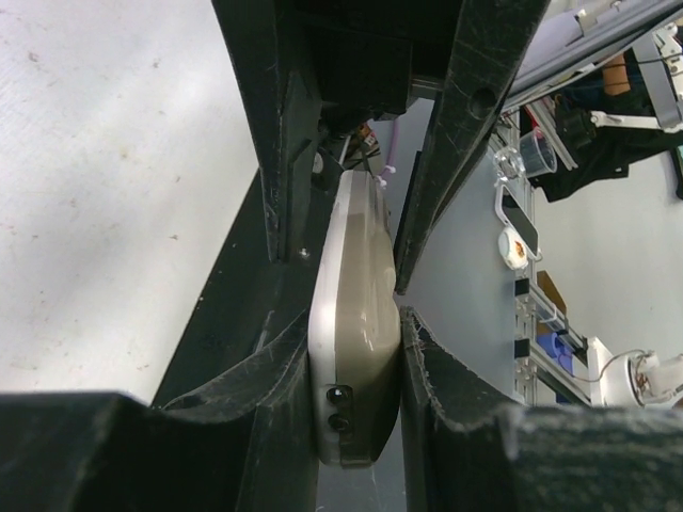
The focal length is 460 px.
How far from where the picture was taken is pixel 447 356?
0.319 feet

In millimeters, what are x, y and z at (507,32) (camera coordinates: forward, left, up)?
(121, -45, 60)

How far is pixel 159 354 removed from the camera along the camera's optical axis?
337mm

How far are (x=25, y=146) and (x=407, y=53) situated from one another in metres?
0.272

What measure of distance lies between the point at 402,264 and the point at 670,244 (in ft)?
8.408

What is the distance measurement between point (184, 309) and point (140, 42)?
227 millimetres

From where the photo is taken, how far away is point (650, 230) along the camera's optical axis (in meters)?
2.256

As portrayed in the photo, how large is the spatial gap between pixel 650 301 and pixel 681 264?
0.777ft

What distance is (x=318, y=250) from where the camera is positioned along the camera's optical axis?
47.4 cm

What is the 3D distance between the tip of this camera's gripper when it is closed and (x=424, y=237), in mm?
36

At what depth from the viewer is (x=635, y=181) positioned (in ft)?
8.046

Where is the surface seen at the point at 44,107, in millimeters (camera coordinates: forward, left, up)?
(330, 200, 101)

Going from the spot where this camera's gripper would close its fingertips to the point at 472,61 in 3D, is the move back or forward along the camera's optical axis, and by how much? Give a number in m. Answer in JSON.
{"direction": "back", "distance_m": 0.020}

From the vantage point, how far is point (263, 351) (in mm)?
103

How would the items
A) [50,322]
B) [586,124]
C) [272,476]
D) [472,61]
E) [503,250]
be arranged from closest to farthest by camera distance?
[272,476] → [472,61] → [50,322] → [503,250] → [586,124]

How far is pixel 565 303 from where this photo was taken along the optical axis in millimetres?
2351

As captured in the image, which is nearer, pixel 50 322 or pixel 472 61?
pixel 472 61

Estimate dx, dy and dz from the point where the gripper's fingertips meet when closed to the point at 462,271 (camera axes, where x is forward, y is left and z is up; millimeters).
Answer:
(527, -174, -4)

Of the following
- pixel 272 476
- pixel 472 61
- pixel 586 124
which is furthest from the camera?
pixel 586 124

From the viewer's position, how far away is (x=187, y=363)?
1.144 ft

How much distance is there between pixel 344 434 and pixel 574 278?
8.585 ft

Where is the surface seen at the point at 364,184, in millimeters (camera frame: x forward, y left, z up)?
(170, -9, 26)

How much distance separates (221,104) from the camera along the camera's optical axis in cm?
43.9

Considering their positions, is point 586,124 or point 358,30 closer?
point 358,30

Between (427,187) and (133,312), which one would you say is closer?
(427,187)

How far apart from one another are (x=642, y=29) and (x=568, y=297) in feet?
6.568

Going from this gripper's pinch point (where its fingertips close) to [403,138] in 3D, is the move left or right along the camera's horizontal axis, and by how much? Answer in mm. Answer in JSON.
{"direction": "right", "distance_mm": 83}
